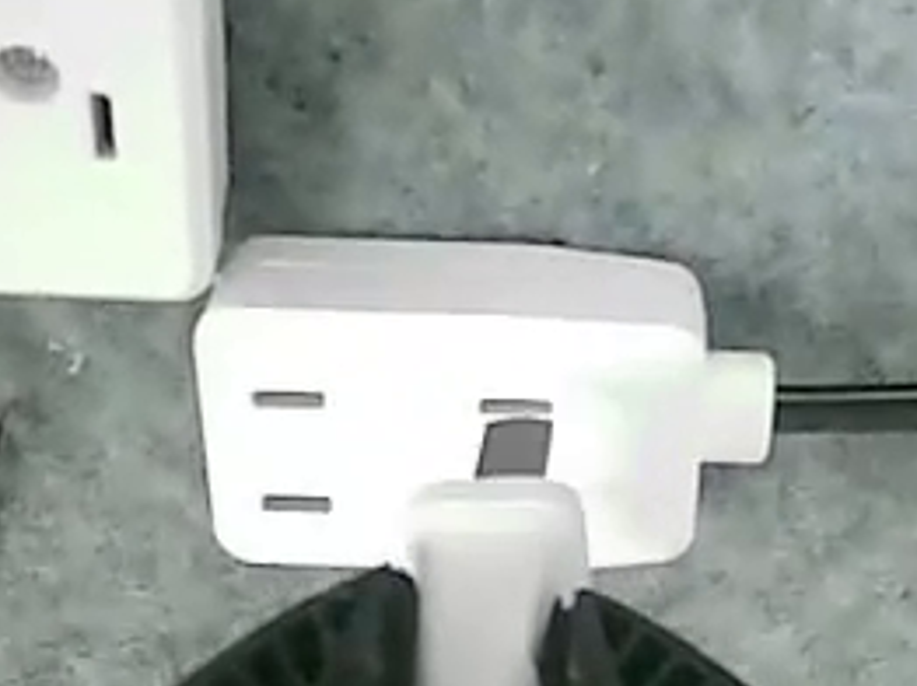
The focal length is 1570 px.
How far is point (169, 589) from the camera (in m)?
0.186
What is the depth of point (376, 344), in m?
0.150
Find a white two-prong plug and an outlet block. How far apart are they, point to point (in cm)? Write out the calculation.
White two-prong plug: pixel (491, 540), depth ~ 13.3 cm
Outlet block: pixel (327, 390), depth ~ 15.2 cm
Offset across the image ~ 2.1 cm
Depth offset = 15.2 - 13.3 = 1.9 cm
Total distance = sqrt(offset across the image**2 + depth offset**2) = sqrt(2.1**2 + 1.9**2) = 2.8 cm
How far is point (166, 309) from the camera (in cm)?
17.0
